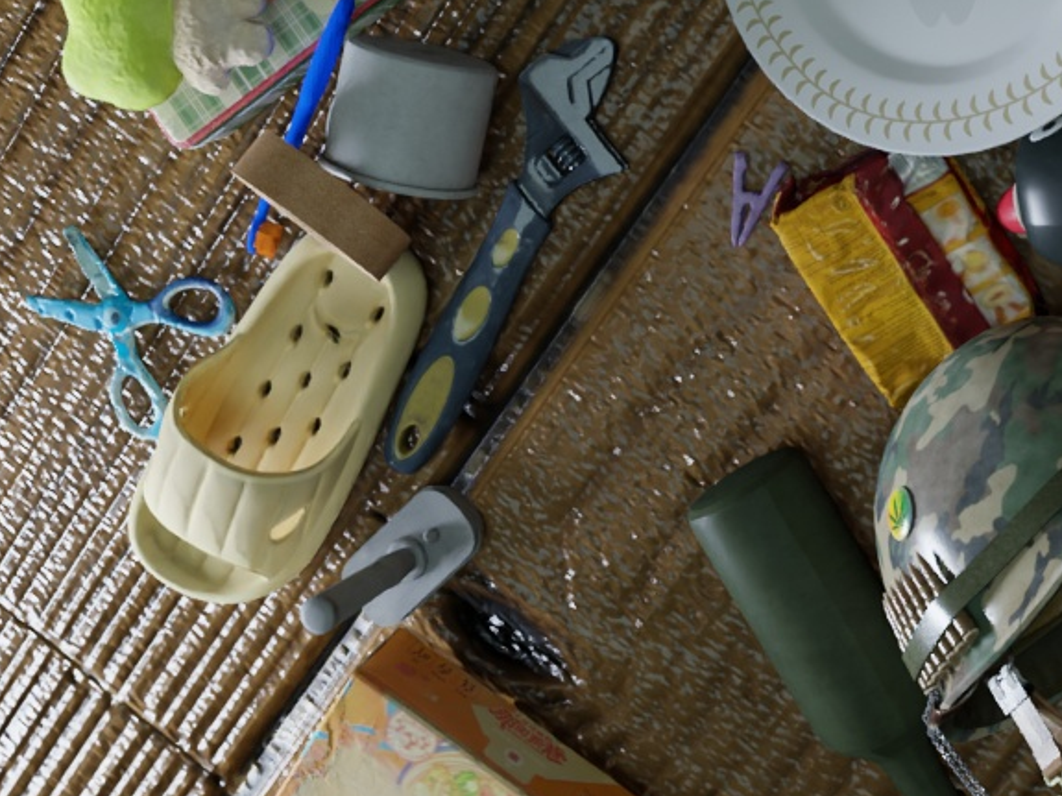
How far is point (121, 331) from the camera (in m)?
0.98
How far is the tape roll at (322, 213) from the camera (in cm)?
87.1
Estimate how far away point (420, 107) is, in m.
0.86
